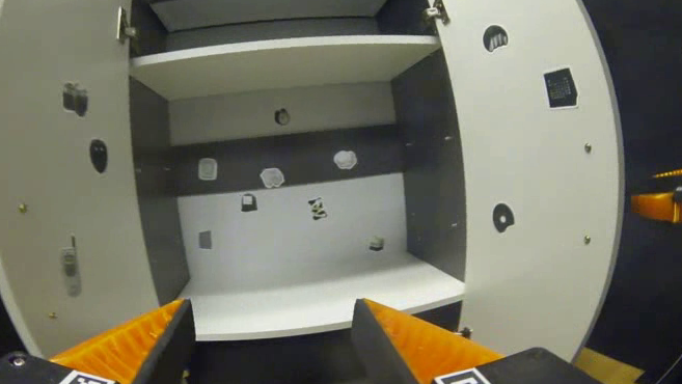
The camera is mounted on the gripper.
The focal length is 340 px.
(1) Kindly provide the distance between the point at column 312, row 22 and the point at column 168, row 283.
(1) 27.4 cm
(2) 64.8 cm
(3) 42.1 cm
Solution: (2) 64.8 cm
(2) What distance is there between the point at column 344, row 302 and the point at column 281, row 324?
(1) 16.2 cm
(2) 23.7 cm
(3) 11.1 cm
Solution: (3) 11.1 cm
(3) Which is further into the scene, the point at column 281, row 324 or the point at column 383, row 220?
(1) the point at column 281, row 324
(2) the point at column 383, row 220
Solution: (2) the point at column 383, row 220
